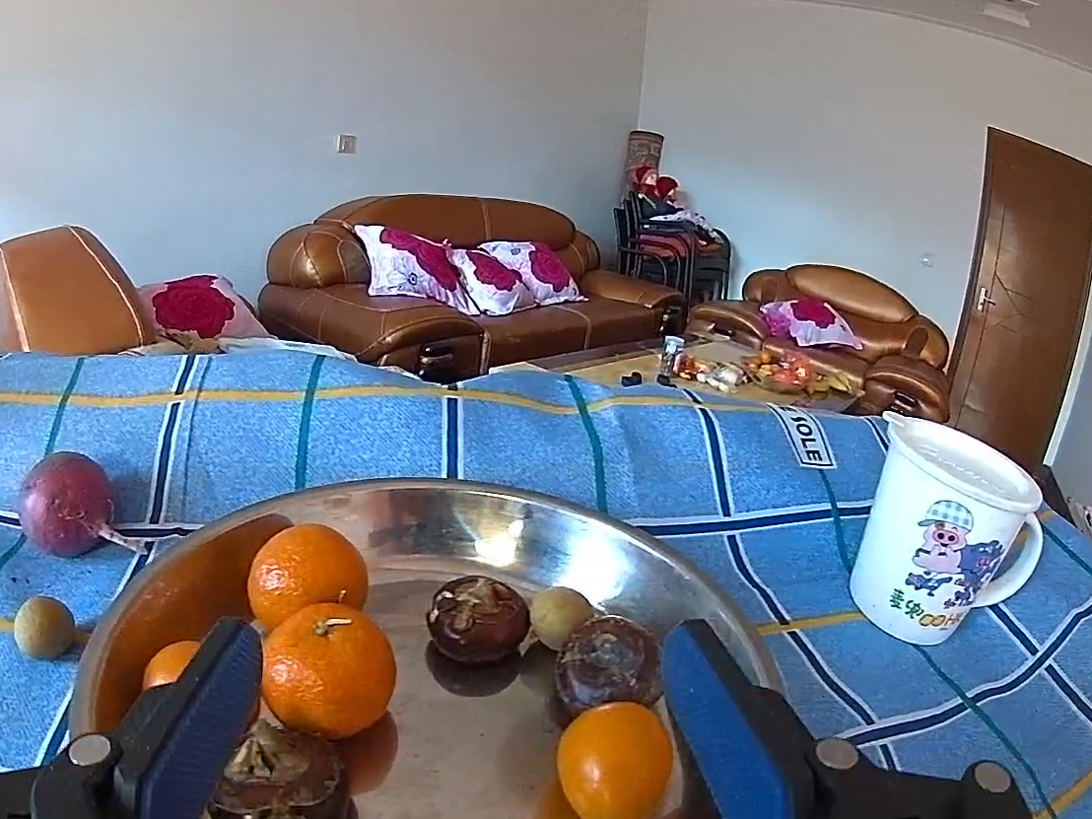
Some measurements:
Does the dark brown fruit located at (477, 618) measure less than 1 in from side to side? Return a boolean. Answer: False
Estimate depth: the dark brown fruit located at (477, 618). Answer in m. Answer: Maybe 0.226 m.
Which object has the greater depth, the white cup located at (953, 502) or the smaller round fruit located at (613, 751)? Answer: The white cup, it's more distant.
